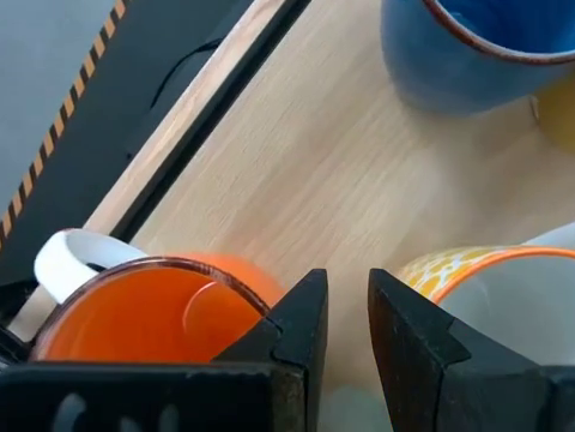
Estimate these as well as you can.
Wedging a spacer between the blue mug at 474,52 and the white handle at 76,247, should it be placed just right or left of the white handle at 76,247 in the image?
right
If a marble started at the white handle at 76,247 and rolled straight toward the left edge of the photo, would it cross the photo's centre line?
no
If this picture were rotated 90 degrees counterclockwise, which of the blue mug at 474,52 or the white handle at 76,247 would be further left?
the blue mug
